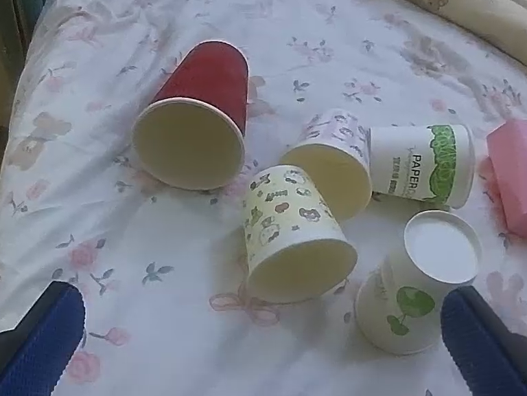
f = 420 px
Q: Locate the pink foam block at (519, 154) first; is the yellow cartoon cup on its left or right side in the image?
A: Left.
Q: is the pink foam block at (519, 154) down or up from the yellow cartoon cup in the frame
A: Up.
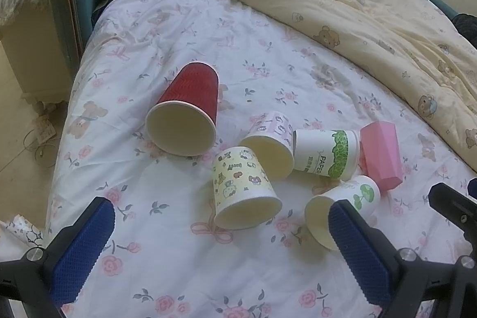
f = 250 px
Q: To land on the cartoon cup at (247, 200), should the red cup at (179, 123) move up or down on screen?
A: Down.
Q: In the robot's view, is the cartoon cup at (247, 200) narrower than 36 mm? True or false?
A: False.
